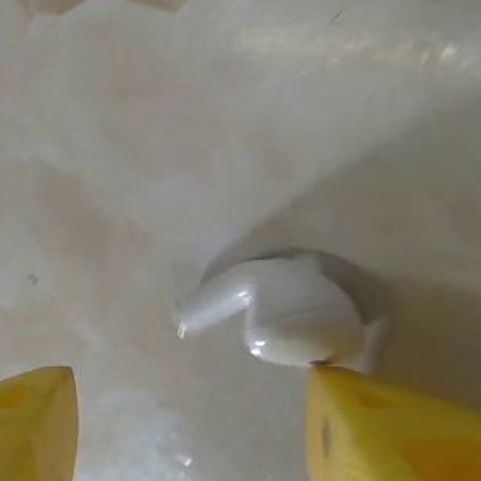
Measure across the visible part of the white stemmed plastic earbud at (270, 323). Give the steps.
Physical span ≈ 1.5 cm
Endpoints: (267, 260), (273, 362)
Apparent span = √((273 - 267)² + (362 - 260)²) = 102 px
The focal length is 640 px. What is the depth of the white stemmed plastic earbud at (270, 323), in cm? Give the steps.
Depth = focal length · physical span / apparent span = 640 · 1.5 / 102 = 9.4 cm
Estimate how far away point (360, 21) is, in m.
0.084
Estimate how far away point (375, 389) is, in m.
0.081
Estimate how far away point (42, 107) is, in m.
0.124
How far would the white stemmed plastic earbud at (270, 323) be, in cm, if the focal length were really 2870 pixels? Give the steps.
Depth = focal length · physical span / apparent span = 2870 · 1.5 / 102 = 42.2 cm
